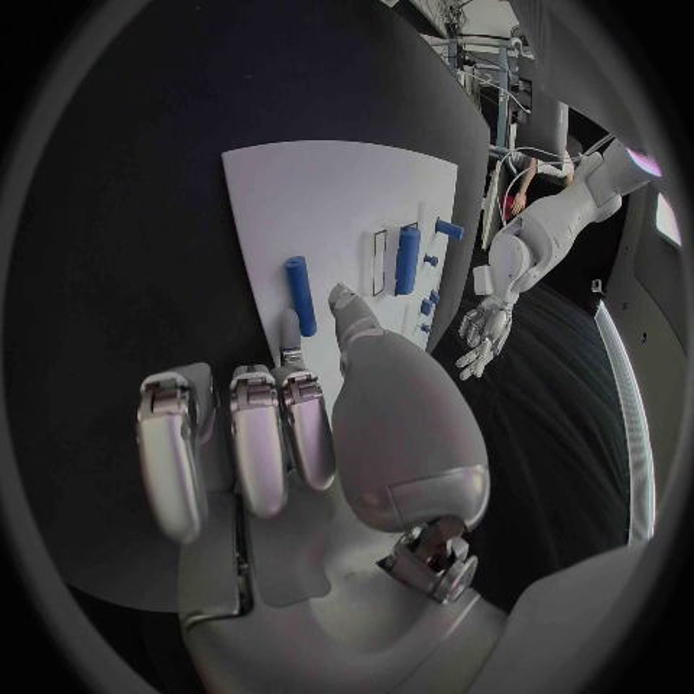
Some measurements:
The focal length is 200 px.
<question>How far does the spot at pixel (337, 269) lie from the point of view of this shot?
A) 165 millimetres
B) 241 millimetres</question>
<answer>A)</answer>
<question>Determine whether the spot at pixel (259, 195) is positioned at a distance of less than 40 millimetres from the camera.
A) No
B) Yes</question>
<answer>A)</answer>
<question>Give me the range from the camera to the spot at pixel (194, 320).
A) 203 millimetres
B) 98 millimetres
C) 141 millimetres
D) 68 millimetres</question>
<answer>B)</answer>
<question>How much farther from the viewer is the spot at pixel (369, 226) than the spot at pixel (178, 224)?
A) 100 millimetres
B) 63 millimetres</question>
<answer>A)</answer>
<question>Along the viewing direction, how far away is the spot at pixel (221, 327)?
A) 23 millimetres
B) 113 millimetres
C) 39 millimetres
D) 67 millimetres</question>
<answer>B)</answer>
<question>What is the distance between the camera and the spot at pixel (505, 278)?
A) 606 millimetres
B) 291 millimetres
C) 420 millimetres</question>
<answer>B)</answer>
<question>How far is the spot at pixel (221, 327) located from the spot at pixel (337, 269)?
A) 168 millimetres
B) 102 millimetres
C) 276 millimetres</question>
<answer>B)</answer>
